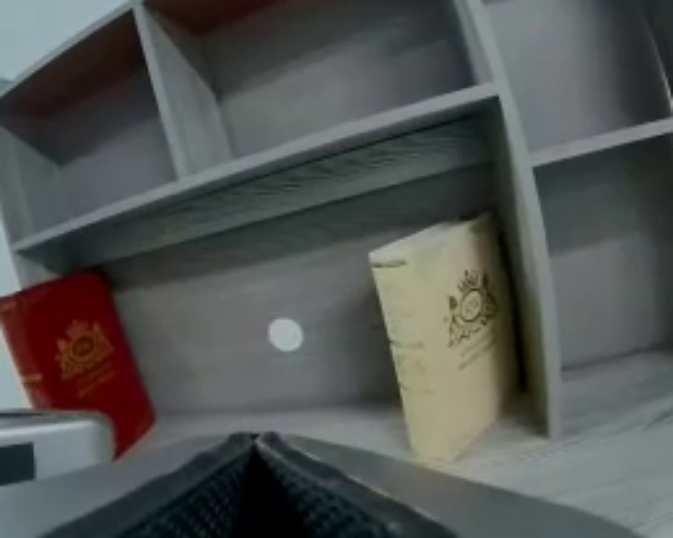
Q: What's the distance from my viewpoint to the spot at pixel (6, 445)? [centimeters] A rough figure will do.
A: about 9 cm
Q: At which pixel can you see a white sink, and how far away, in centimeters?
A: white sink not visible
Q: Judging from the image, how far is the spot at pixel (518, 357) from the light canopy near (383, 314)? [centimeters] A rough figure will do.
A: not in frame
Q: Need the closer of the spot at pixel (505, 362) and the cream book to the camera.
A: the cream book
